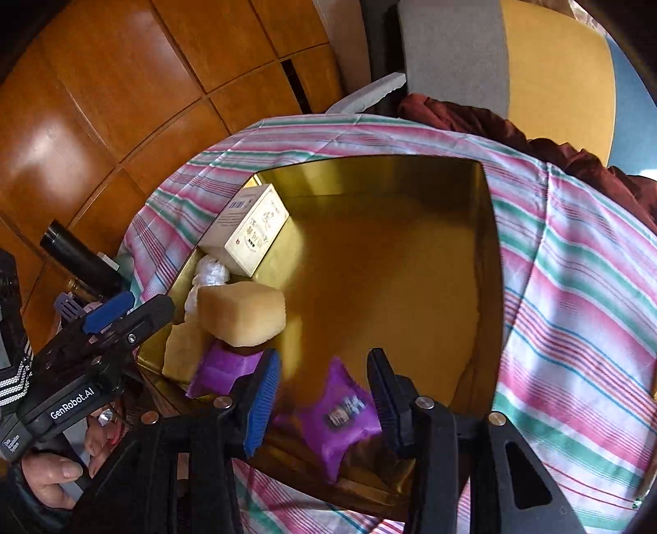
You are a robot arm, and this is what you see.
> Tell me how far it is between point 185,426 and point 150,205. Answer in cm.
75.5
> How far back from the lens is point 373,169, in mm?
247
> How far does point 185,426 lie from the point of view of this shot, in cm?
6.3
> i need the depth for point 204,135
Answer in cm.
71.3
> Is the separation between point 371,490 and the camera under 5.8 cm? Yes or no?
No
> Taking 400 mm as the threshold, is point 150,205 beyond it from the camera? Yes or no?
Yes
